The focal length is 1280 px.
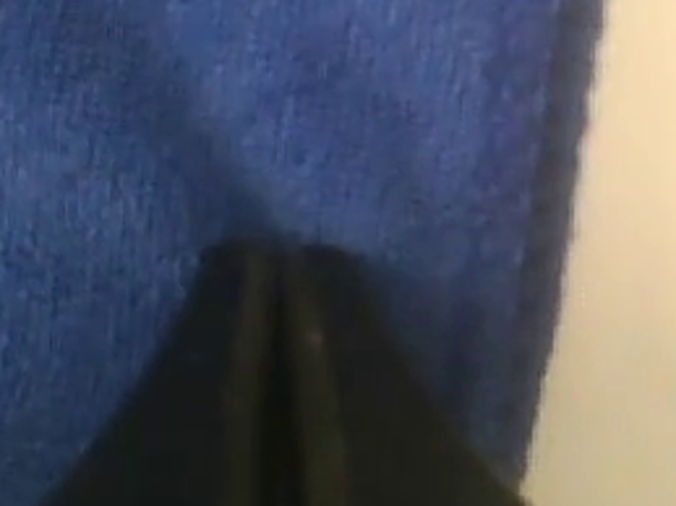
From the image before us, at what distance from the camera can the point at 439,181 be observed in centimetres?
12.4

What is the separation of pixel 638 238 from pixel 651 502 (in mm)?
25

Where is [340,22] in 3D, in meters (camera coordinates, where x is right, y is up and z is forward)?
(0.000, 0.022, 0.122)

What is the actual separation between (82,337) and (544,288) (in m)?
0.045

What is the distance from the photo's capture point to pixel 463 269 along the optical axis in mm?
126

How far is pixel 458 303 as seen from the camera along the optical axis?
126 millimetres

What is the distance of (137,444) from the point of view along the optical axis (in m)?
0.091

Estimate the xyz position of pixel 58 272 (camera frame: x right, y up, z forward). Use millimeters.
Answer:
(-27, -2, 125)

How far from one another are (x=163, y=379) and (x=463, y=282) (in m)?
0.037

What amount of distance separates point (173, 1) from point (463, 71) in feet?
0.095

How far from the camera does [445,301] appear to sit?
0.415 ft

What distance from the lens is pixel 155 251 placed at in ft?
0.412

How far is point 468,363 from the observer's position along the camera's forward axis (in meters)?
0.127

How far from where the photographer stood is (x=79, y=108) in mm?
124

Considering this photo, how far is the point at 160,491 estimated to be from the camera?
0.085 metres

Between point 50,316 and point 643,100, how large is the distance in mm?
61

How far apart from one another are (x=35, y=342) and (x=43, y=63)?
2.7 centimetres

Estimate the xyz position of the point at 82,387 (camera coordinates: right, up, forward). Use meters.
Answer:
(-0.025, -0.013, 0.126)
